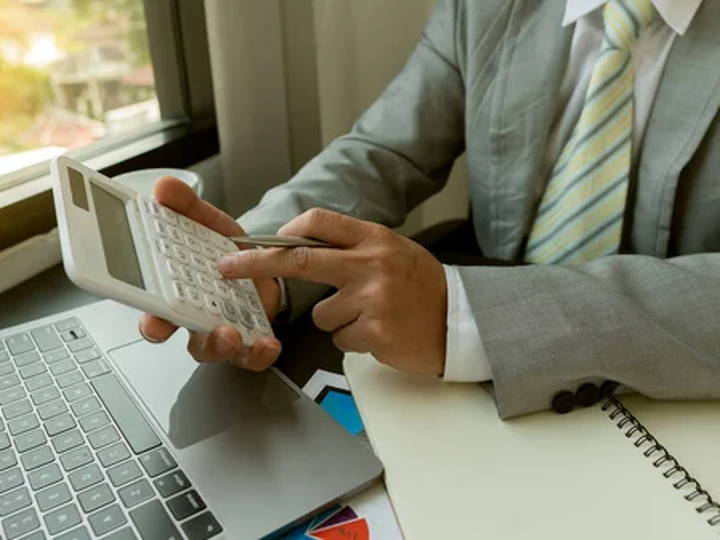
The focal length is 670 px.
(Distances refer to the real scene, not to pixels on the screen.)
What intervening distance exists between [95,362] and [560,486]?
35 cm

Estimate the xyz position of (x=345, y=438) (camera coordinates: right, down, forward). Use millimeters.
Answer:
(-10, 109, 435)

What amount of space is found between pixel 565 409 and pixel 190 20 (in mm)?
804

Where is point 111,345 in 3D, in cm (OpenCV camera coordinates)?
(-20, 6, 54)

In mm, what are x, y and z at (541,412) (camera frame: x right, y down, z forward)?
(125, 99, 473)

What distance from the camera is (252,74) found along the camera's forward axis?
90cm

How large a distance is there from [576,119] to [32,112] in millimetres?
688

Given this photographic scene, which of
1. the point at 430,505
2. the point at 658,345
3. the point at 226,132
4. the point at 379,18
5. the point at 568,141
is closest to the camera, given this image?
the point at 430,505

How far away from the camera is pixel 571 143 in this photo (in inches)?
27.7

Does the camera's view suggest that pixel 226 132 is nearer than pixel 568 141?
No

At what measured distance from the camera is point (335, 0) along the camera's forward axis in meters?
1.03

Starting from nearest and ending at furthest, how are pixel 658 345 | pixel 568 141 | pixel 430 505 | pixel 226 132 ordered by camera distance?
pixel 430 505 → pixel 658 345 → pixel 568 141 → pixel 226 132

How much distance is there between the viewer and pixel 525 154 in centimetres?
74

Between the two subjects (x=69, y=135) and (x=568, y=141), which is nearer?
(x=568, y=141)

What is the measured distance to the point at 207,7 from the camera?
0.85 metres

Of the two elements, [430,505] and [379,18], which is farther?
[379,18]

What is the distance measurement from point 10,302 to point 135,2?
1.66ft

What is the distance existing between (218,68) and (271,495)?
643 millimetres

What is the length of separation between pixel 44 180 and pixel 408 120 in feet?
1.51

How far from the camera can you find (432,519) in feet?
1.25

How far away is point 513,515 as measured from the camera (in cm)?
38

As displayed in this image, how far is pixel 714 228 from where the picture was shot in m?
0.66

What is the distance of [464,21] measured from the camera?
0.78 m
